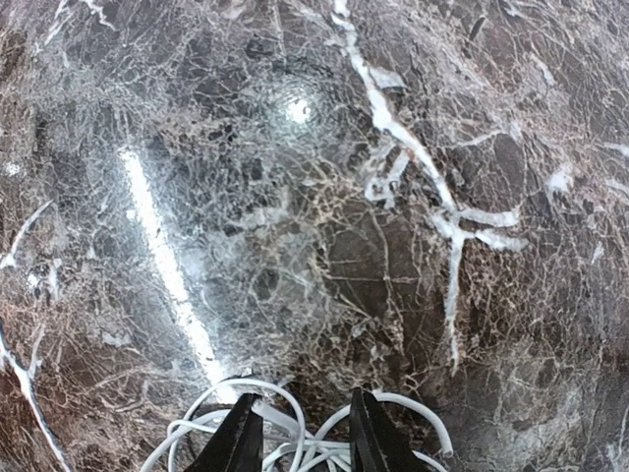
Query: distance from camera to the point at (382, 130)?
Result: 10.9 centimetres
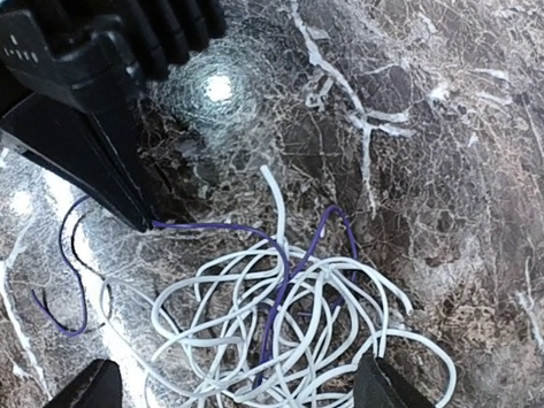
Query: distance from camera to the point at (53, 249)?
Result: 18.7 centimetres
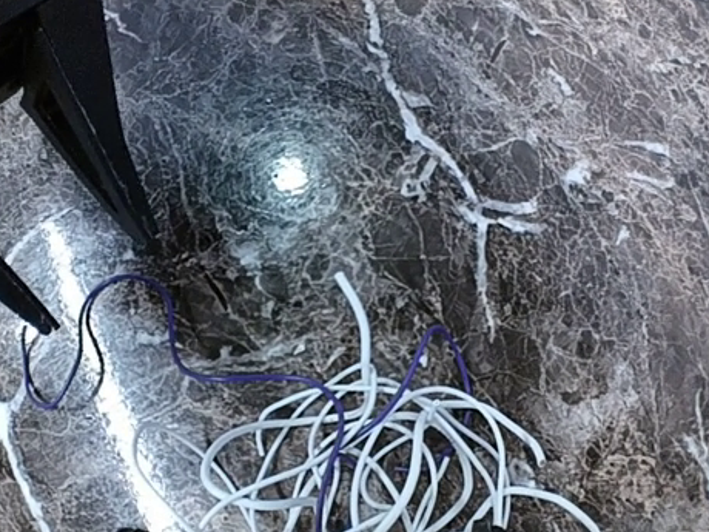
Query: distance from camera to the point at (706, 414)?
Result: 17.1 centimetres
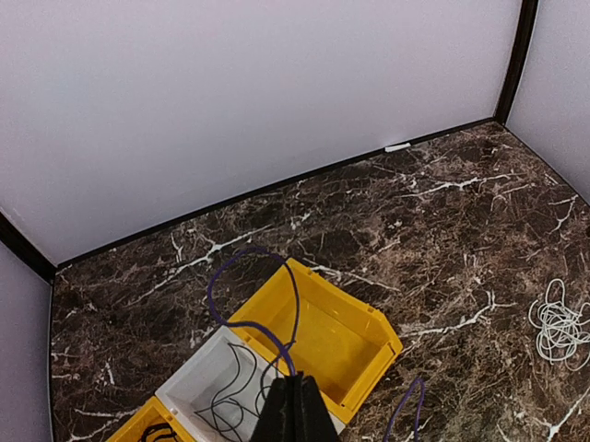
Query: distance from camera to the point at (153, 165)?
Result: 50.7 centimetres
